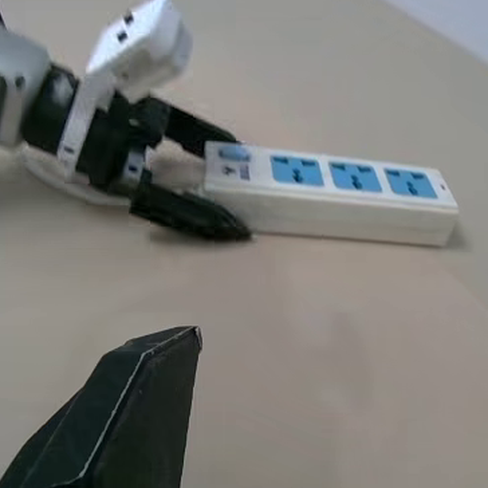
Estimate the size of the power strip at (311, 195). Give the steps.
Actual span: about 18.1 cm
Endpoints: (204, 182), (457, 213)
Apparent span = sqrt((457 - 204)^2 + (213 - 182)^2) = 255 px
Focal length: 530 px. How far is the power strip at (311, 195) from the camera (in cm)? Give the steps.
Distance = focal length * actual span / apparent span = 530 * 18.1 / 255 = 37.6 cm
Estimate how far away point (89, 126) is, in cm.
30.3
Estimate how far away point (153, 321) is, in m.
0.287
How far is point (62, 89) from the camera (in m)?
0.300
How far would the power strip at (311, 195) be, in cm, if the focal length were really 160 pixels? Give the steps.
Distance = focal length * actual span / apparent span = 160 * 18.1 / 255 = 11.4 cm
